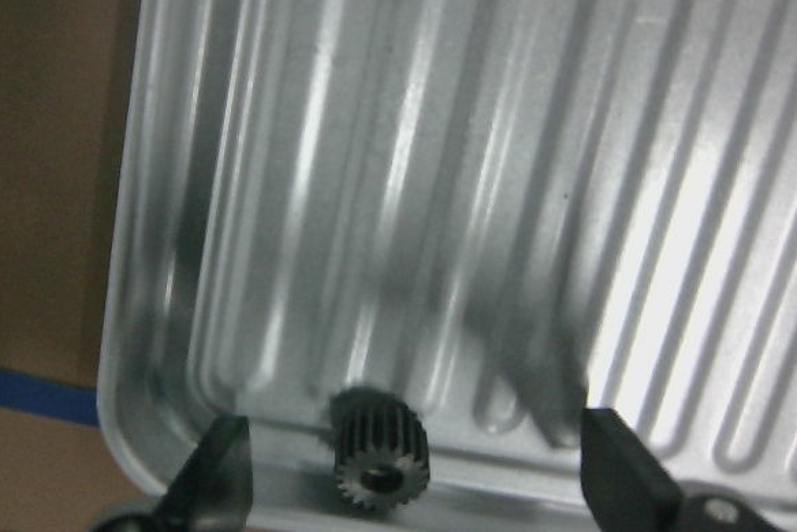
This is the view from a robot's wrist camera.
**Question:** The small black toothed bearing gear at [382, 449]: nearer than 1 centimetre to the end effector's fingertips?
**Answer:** No

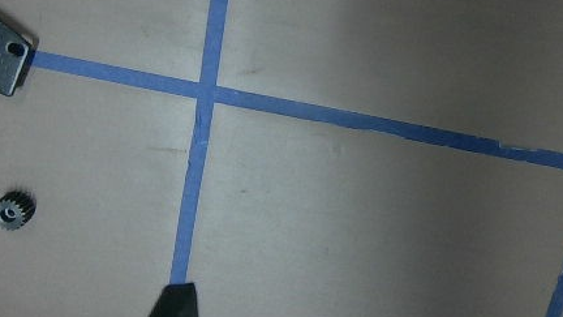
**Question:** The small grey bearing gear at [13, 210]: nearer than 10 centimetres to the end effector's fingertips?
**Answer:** No

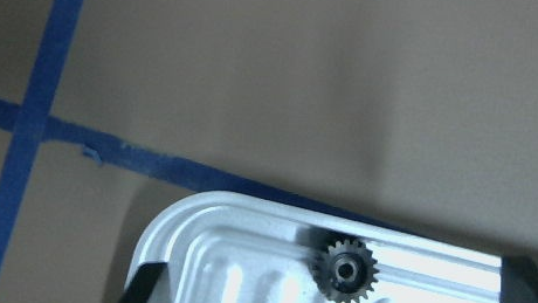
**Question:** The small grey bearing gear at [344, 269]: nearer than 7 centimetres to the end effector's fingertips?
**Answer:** Yes

